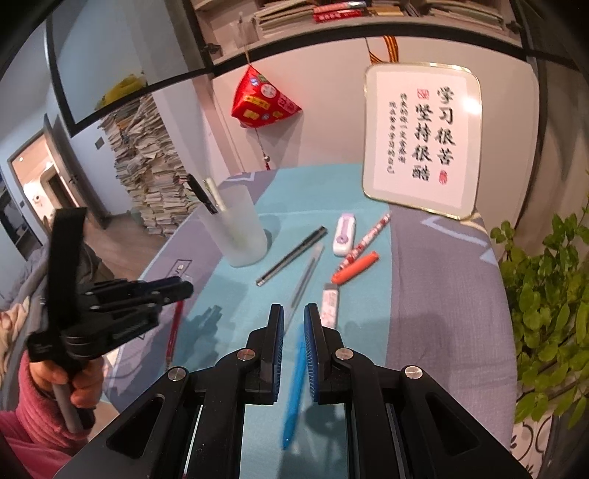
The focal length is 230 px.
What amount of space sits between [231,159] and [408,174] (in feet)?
2.210

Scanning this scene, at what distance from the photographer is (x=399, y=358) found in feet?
0.589

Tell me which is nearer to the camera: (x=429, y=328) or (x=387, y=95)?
(x=429, y=328)

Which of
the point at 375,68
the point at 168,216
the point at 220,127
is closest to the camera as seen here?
the point at 375,68

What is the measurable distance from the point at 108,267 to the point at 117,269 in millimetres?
245

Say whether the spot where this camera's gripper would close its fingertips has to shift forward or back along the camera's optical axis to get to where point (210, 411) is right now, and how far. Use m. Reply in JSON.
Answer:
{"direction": "back", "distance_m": 0.079}

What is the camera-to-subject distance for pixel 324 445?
5.47 inches

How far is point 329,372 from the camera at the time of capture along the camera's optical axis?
7.4 cm

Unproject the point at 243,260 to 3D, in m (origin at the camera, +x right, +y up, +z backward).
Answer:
(-0.070, -0.013, -0.316)

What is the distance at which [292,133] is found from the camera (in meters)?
0.662

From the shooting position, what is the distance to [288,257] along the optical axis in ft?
1.011

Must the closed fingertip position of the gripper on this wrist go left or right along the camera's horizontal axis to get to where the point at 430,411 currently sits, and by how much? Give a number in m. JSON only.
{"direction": "right", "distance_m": 0.040}

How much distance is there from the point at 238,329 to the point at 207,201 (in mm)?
175

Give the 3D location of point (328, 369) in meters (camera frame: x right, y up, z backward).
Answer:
(0.013, -0.043, -0.074)

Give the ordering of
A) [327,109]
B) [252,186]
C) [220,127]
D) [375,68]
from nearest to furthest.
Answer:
[375,68] < [252,186] < [327,109] < [220,127]

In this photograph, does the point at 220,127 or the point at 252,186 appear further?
the point at 220,127

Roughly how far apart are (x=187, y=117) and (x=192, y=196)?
0.517m

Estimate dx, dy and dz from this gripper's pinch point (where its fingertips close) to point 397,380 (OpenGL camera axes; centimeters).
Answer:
(3.7, -1.0, 6.2)

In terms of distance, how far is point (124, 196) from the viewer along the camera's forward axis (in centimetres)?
204.9

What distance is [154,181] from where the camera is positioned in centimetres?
112.8

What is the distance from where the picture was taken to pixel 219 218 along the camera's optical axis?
0.265 m

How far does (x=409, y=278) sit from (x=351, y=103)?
1.752ft

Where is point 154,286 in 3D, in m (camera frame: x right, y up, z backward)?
(-0.137, -0.034, -0.194)

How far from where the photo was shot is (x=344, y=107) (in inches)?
21.36

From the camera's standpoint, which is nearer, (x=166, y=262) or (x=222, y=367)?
(x=222, y=367)

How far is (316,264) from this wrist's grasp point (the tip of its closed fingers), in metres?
0.167

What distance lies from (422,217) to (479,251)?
0.104 metres
